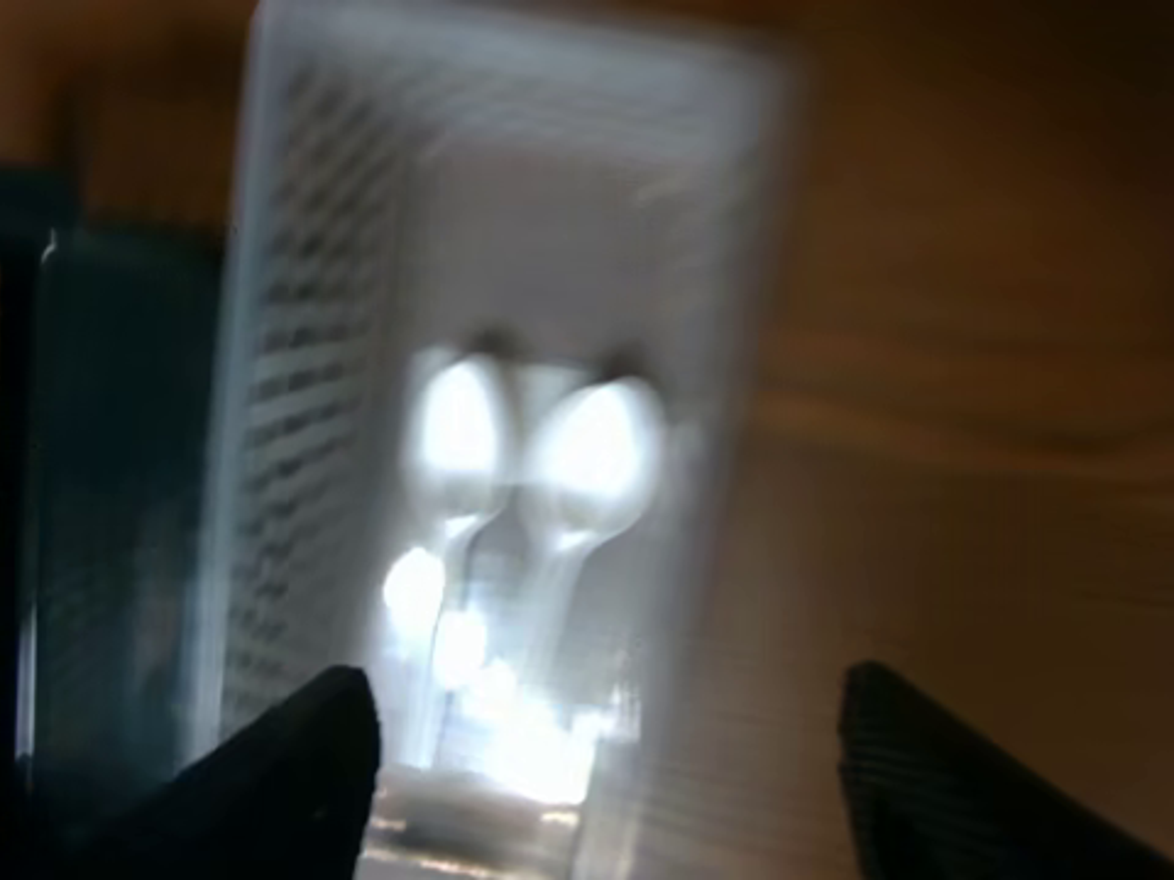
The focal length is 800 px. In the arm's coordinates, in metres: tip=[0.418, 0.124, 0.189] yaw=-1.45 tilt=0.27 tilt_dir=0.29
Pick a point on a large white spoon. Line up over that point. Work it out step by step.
Large white spoon: at (593, 463)
Where the gripper would land: (622, 449)
Error right in the image ≈ -0.011 m
Error up in the image ≈ -0.006 m
Image right, in the arm's axes = (cos(yaw), sin(yaw)) = (cos(-1.45), sin(-1.45)) = (0.121, -0.993)
Image up, in the arm's axes = (-sin(yaw), cos(yaw)) = (0.993, 0.121)
Move = error right × image right + error up × image up = -0.011 × (0.121, -0.993) + (-0.006) × (0.993, 0.121) = (-0.007, 0.010) m
New position = tip + move = (0.418, 0.124) + (-0.007, 0.010) = (0.411, 0.134) m
Distance to move = √((-0.007)² + 0.010²) = 0.012 m
Lined up already (within 0.02 m)? 0.012 < 0.02, so yes
